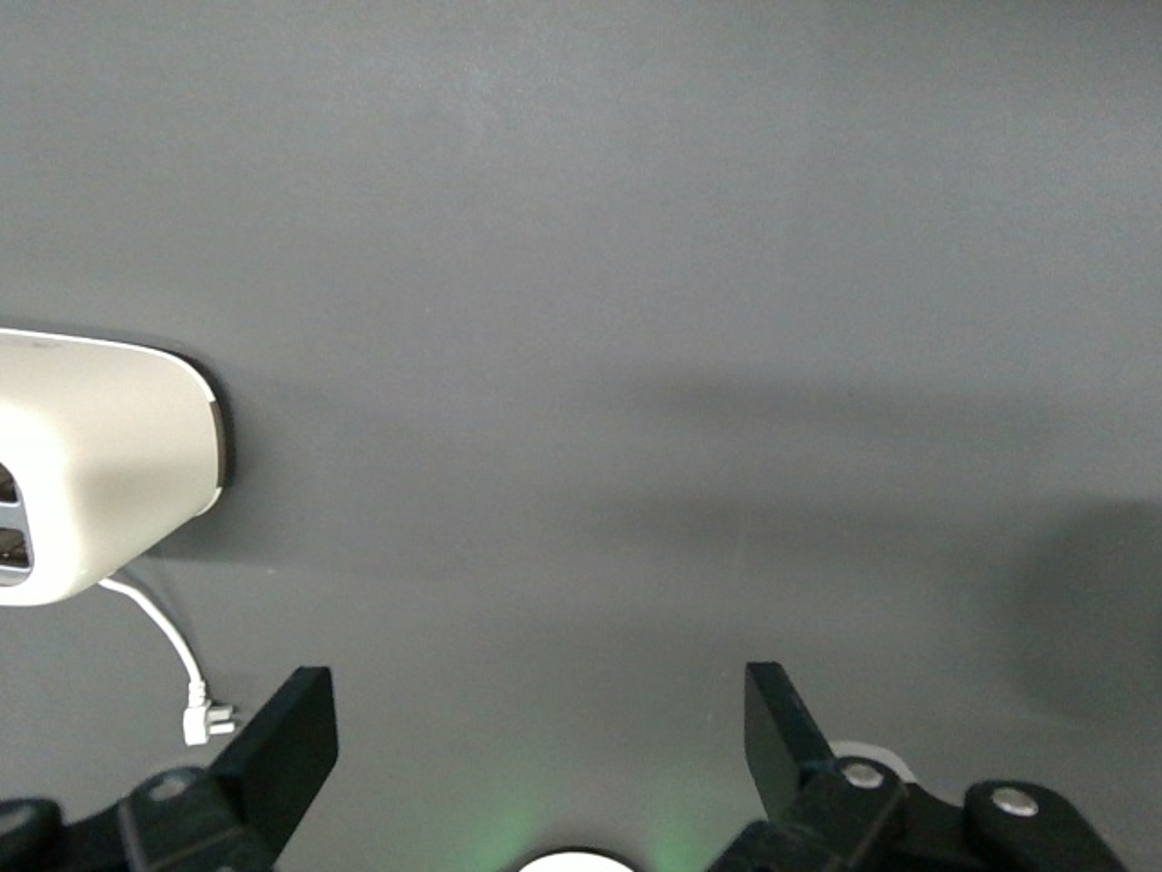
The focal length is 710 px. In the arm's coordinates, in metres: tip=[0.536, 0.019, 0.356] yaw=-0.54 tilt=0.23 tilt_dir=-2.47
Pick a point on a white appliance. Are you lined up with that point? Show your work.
White appliance: at (93, 484)
Going straight down, the gripper lands at: (611, 381)
Gap right in the image: about -0.293 m
Gap up in the image: about -0.028 m
Image right, in the arm's axes = (cos(yaw), sin(yaw)) = (cos(-0.54), sin(-0.54)) = (0.858, -0.514)
Image up, in the arm's axes = (-sin(yaw), cos(yaw)) = (0.514, 0.858)
Move = gap right * image right + gap up * image up = -0.293 * (0.858, -0.514) + (-0.028) * (0.514, 0.858) = (-0.266, 0.127) m
New position = tip + move = (0.536, 0.019) + (-0.266, 0.127) = (0.270, 0.146) m
Length of the move = sqrt((-0.266)^2 + 0.127^2) = 0.295 m
Lined up (within 0.02 m)? 0.295 >= 0.02, so no
